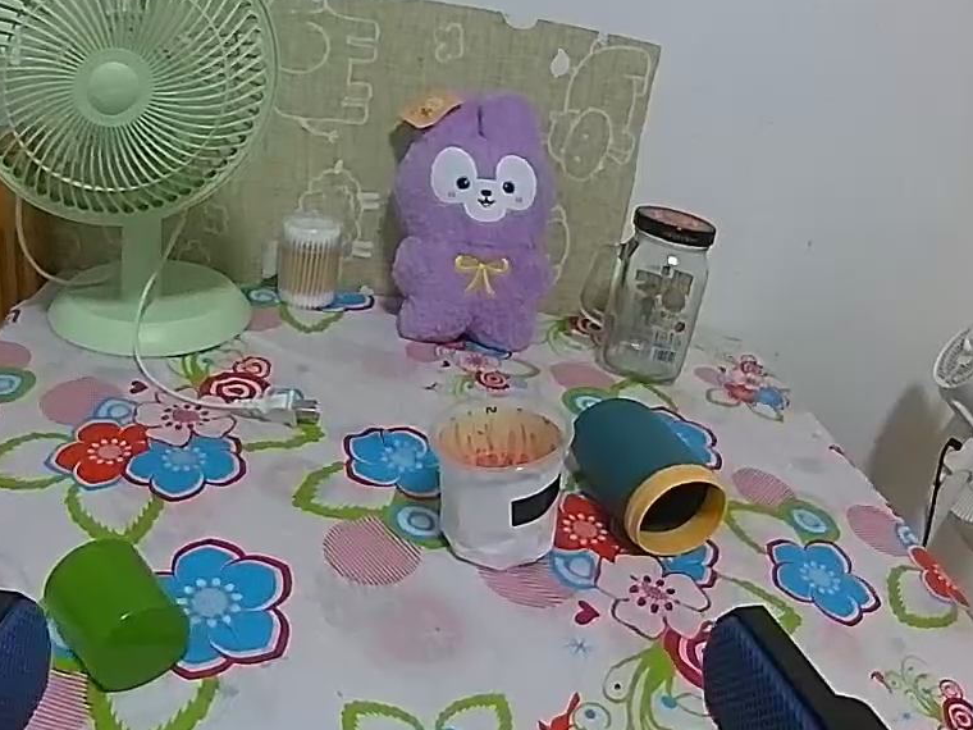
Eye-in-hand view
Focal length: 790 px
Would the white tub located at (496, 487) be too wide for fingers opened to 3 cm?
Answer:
Yes
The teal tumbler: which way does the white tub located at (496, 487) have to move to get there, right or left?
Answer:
right
